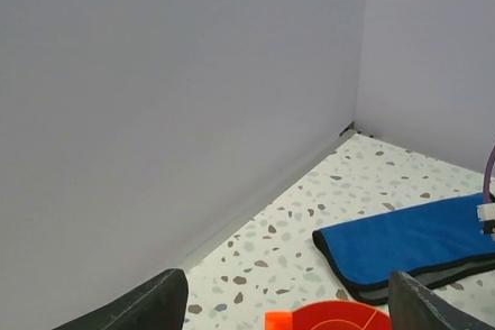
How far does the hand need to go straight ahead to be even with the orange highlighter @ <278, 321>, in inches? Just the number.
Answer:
4.3
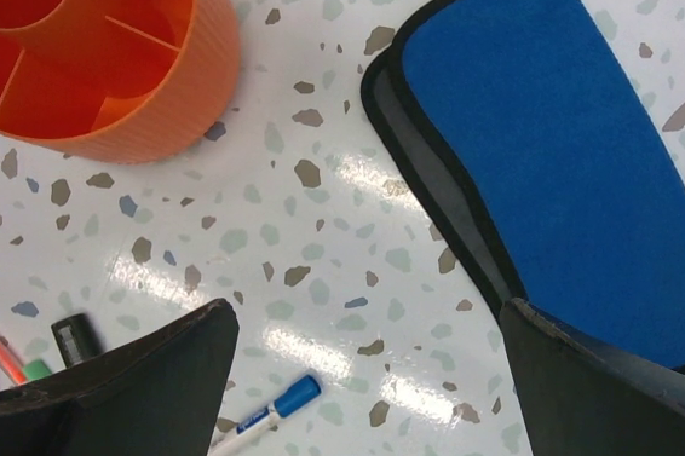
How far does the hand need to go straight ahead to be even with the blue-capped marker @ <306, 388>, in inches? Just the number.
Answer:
2.1
